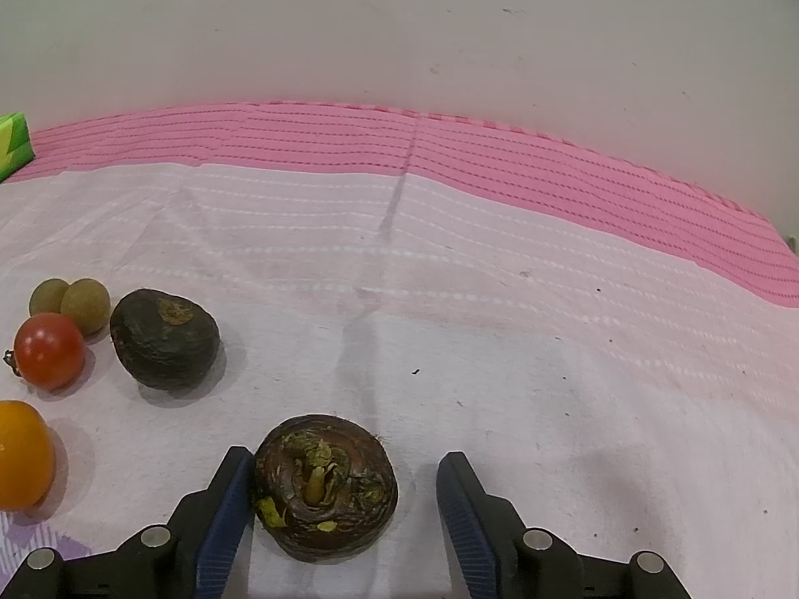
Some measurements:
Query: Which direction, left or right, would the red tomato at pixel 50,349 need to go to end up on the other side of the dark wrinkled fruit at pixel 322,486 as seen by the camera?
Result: right
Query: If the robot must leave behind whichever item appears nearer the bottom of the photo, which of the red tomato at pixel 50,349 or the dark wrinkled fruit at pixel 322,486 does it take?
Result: the red tomato
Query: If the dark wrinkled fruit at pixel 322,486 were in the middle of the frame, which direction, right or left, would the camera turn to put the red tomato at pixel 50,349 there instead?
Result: left
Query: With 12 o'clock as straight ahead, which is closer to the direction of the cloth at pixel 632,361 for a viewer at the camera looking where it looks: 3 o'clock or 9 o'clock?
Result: 3 o'clock
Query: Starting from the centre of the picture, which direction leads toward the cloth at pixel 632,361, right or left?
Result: right
